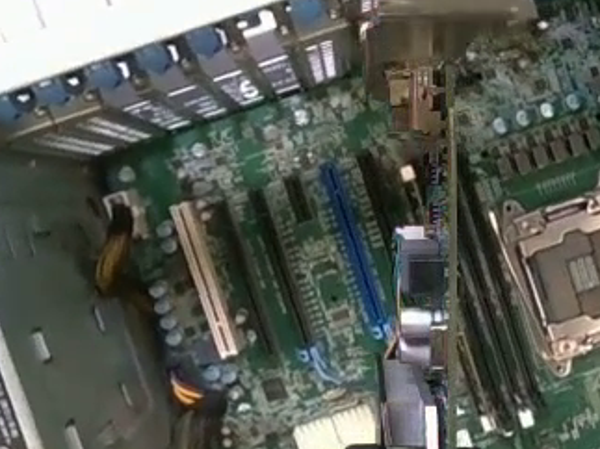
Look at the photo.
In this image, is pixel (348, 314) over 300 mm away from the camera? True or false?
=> true
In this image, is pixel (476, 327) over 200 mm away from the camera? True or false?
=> true
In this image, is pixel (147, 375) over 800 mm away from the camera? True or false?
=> false
